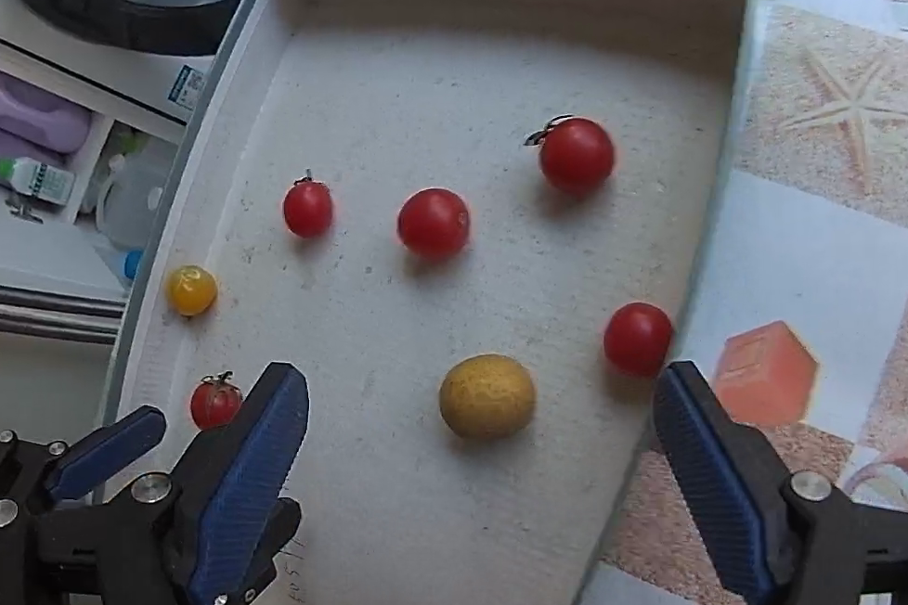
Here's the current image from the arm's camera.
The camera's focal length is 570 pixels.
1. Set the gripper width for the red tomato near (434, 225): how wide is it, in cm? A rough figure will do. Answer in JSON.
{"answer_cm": 2}
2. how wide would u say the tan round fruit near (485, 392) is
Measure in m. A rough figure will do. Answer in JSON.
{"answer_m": 0.03}
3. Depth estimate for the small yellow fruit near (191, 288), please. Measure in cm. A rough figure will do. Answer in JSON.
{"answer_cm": 22}
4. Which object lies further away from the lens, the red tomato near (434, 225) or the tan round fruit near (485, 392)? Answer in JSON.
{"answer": "red tomato"}
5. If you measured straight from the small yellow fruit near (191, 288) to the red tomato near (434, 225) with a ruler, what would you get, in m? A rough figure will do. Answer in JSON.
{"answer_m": 0.12}
